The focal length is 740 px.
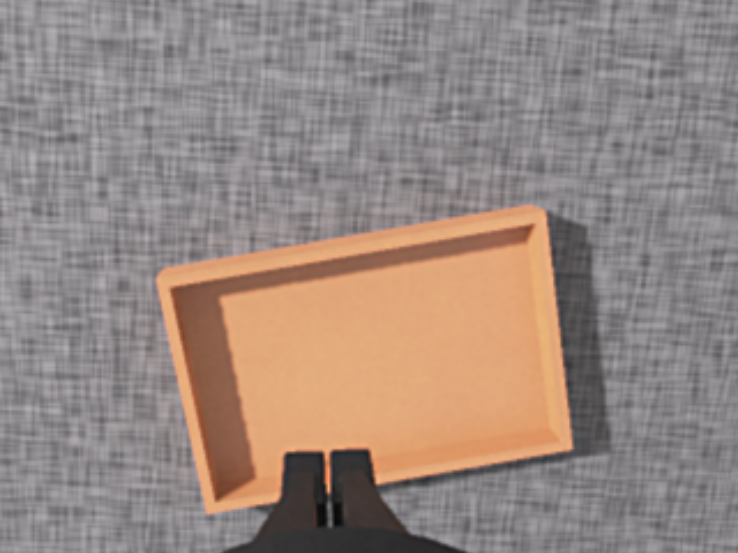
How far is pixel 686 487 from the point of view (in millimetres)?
301

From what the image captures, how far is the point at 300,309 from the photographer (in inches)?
10.40

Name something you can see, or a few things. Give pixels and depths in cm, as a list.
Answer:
- tray [370,353]: 27.1 cm

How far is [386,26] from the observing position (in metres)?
0.247

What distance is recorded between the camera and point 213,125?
0.816ft

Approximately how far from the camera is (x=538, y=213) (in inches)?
9.94

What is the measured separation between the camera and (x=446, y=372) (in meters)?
0.276

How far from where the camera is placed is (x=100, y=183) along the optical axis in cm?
24.9
